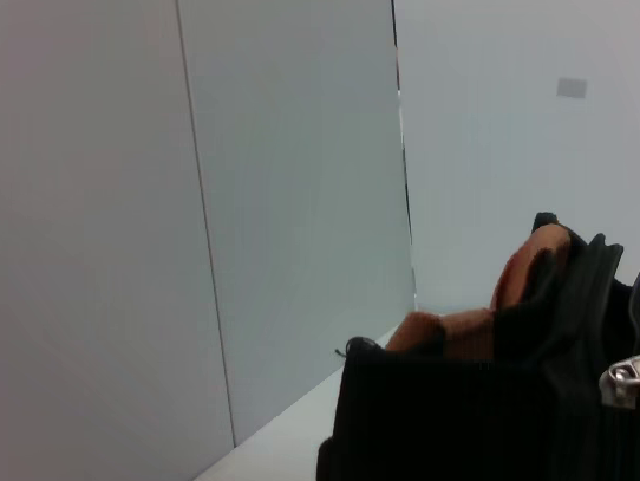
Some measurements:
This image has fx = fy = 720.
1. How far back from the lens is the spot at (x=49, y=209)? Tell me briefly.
The spot at (x=49, y=209) has a depth from the camera of 17.3 in.
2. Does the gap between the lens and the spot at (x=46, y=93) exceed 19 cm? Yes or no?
yes
